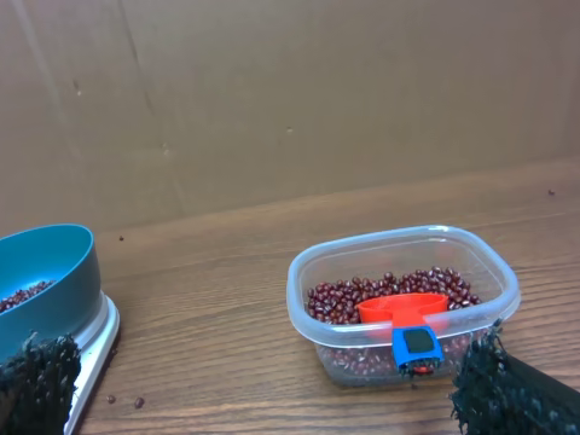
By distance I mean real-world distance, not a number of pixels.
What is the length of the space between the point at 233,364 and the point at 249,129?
35.8cm

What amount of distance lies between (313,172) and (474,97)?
254 millimetres

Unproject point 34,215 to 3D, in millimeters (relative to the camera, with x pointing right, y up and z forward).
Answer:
(-433, 3, 640)

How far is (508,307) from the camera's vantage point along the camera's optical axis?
0.842ft

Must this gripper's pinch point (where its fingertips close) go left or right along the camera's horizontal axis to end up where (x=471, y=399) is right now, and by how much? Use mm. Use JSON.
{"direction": "right", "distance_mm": 46}

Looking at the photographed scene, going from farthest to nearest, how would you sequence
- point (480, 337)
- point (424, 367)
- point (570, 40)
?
point (570, 40)
point (480, 337)
point (424, 367)

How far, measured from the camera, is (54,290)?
1.004 ft

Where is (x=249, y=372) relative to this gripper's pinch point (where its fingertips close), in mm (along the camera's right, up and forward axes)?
(-30, -97, 236)

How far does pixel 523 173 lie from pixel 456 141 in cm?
10.4

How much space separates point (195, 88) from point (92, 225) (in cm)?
29.7

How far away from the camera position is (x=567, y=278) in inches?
14.64

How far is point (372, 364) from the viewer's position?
0.277 metres

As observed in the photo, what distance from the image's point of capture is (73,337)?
33.9cm

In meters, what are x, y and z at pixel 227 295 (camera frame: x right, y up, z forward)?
(-0.070, -0.087, 0.434)

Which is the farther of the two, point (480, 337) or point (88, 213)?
point (88, 213)

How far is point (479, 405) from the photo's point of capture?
0.089 m

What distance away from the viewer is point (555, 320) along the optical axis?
33.0 centimetres

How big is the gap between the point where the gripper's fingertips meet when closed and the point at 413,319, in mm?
168

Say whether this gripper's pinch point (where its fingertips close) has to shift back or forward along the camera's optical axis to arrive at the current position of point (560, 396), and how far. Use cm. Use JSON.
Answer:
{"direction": "back", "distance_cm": 2.7}

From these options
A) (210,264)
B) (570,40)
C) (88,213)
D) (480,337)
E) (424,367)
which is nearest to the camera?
(424,367)

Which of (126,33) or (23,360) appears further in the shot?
(126,33)

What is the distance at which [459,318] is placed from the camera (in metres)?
0.253

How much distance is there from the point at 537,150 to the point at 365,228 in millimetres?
317

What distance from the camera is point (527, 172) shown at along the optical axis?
1.921 feet

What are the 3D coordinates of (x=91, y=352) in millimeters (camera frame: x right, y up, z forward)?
(-181, -123, 348)

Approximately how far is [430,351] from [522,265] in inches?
10.47

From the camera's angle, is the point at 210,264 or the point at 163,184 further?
the point at 163,184
